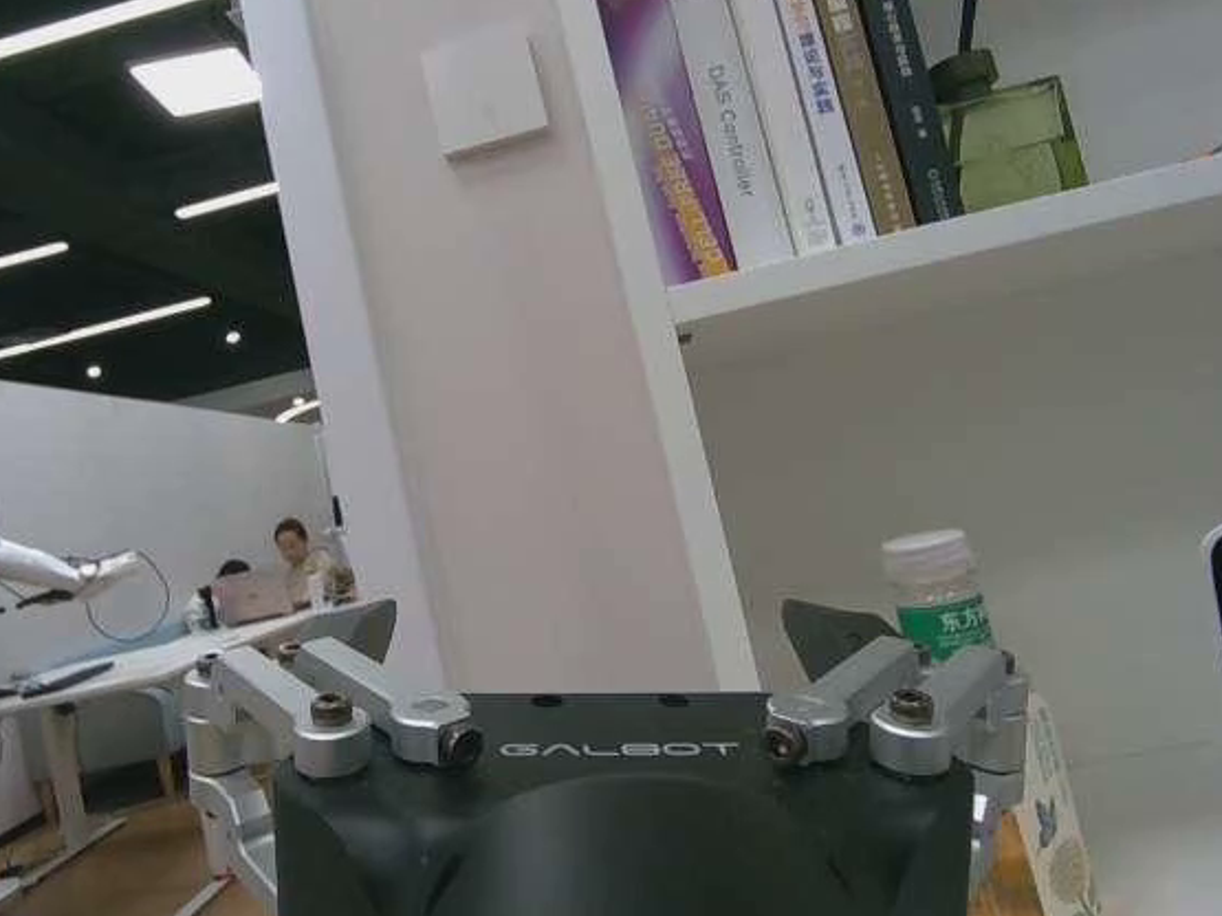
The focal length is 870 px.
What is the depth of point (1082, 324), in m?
0.61
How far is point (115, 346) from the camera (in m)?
6.65
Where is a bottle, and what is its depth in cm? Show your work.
Pixel: (928, 566)
Edges: (897, 606), (977, 582)
Size in pixels = sqrt((977 - 897)^2 + (606 - 582)^2) = 84 px
Physical size ≈ 3.8 cm
Depth = focal length * physical size / size in pixels = 870 * 3.8 / 84 = 39.4 cm
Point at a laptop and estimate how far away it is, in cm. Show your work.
Pixel: (252, 595)
Edges: (217, 603), (286, 589)
Size in pixels = sqrt((286 - 217)^2 + (603 - 589)^2) = 70 px
Physical size ≈ 34.6 cm
Depth = focal length * physical size / size in pixels = 870 * 34.6 / 70 = 430.0 cm
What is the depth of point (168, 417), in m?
5.55
